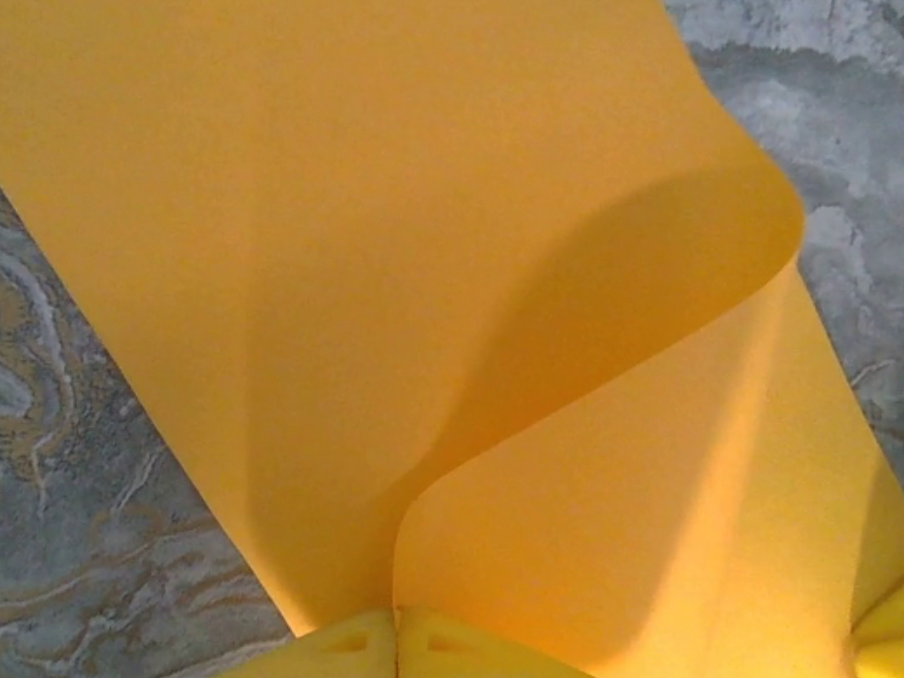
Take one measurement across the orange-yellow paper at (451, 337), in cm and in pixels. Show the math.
Actual span ~ 10.0 cm
Edges: (205, 498), (749, 143)
Span in pixels = sqrt((749 - 205)**2 + (498 - 143)**2) = 650 px
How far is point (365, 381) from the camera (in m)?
0.09
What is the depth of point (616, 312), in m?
0.10
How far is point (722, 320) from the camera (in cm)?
10.6
